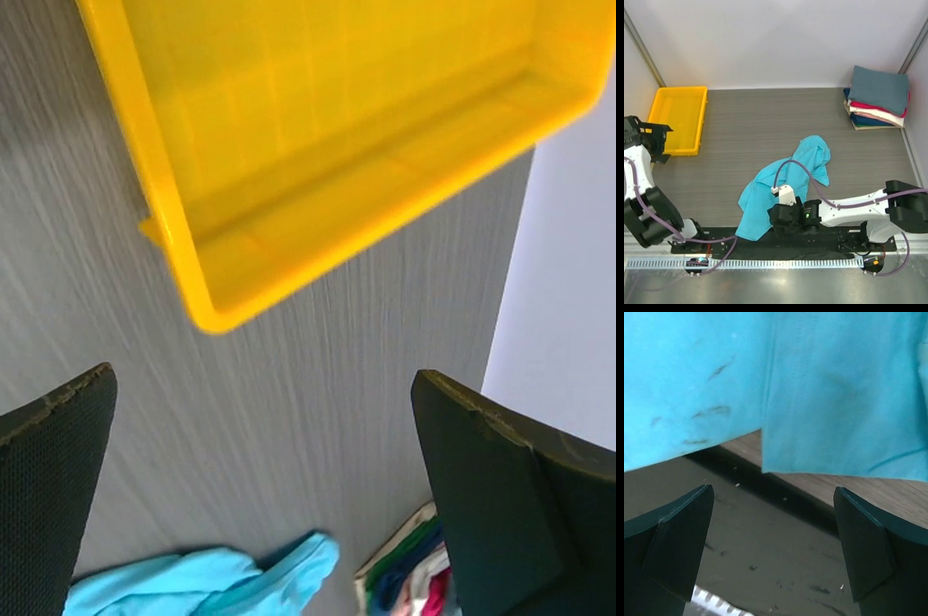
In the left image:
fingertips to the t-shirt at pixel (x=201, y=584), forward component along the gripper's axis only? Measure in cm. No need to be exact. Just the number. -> 3
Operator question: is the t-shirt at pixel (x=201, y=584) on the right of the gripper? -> No.
